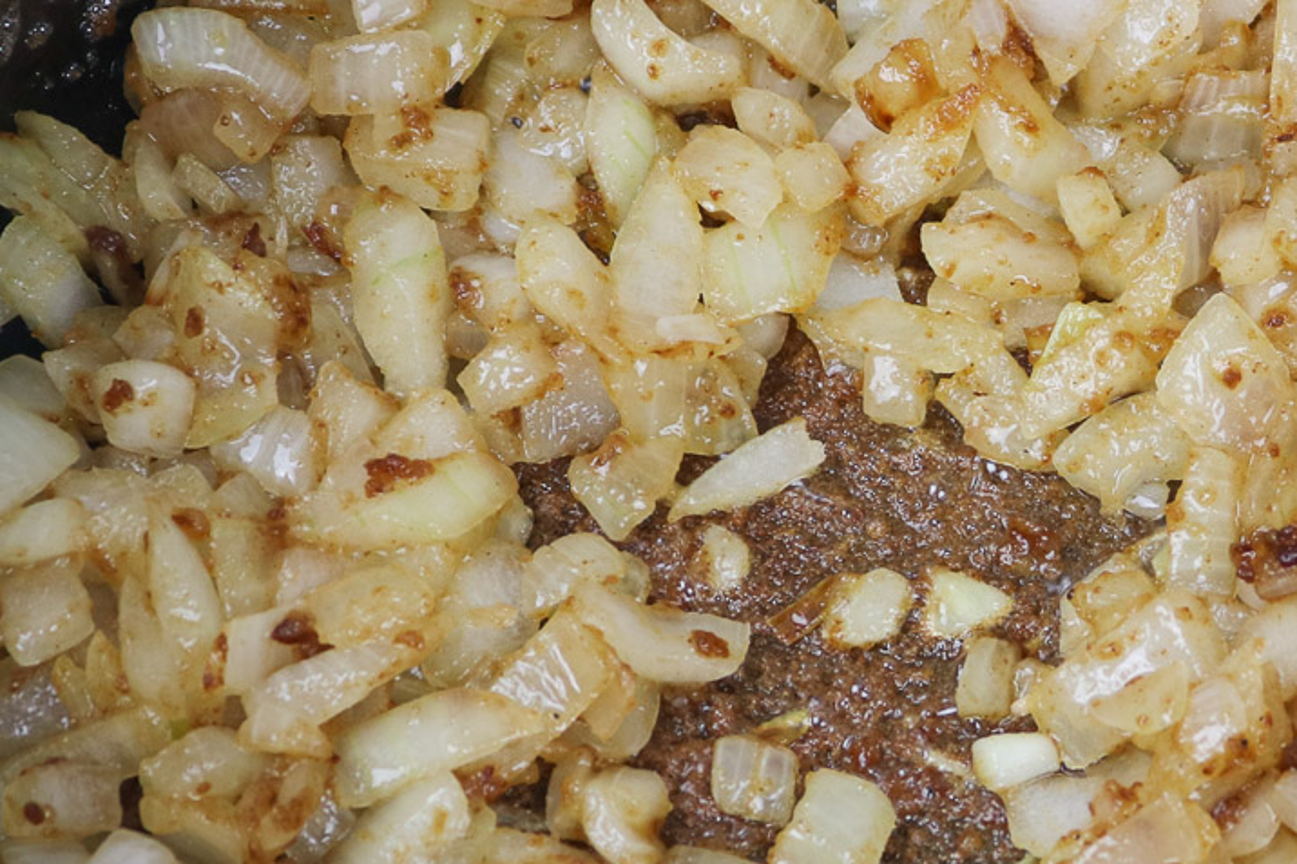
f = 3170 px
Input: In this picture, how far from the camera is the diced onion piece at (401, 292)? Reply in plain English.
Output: The camera's distance to the diced onion piece at (401, 292) comes out to 0.343m.
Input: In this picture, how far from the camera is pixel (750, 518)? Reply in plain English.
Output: The camera's distance to pixel (750, 518) comes out to 0.347m.
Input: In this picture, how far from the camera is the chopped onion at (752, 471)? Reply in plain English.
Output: The camera's distance to the chopped onion at (752, 471) comes out to 0.344m.
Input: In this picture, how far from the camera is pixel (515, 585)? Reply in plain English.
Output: The camera's distance to pixel (515, 585) comes out to 0.335m.
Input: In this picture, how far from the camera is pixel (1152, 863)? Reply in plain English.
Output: The camera's distance to pixel (1152, 863) comes out to 0.313m.
